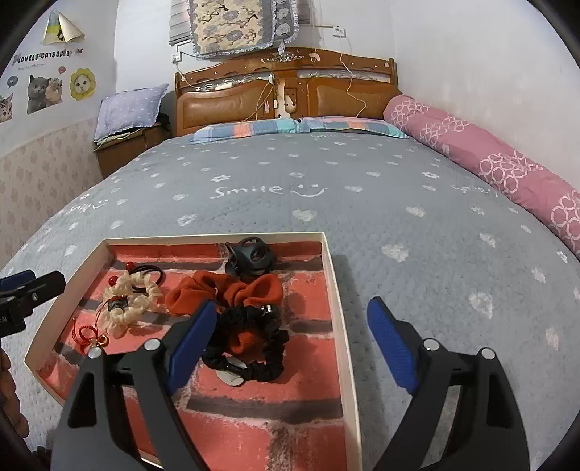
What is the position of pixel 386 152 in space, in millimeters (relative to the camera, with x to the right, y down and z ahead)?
(374, -334, 774)

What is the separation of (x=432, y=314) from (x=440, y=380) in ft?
0.572

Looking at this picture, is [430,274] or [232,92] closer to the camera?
[430,274]

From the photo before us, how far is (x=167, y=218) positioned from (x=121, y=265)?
0.145 metres

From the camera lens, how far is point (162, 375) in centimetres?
5.2

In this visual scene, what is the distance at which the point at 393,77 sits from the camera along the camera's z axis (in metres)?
1.353

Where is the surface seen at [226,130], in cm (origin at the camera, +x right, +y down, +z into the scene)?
(-37.1, -61.6, 114.1)

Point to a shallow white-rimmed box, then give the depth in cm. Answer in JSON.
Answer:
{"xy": [340, 326], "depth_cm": 15.7}

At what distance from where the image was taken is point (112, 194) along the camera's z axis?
0.531 meters

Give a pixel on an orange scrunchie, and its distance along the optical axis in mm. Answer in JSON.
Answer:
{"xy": [253, 286], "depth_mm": 183}

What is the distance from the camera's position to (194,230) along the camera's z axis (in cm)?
33.3

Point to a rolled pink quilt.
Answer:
(508, 167)

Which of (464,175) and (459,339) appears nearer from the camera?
(459,339)

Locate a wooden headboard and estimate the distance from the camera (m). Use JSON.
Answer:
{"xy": [235, 101], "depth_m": 1.377}

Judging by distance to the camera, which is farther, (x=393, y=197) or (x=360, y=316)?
(x=393, y=197)

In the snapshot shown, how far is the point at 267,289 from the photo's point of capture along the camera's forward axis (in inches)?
7.33

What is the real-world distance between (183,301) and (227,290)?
0.047 meters

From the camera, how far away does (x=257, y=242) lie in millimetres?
234

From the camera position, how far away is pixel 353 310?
20.4 centimetres

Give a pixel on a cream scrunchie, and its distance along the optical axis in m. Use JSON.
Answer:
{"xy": [154, 293], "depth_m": 0.198}

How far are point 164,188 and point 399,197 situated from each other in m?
0.583

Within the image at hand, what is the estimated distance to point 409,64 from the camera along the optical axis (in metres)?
1.123

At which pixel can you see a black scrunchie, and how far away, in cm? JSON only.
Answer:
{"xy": [268, 362], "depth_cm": 14.4}
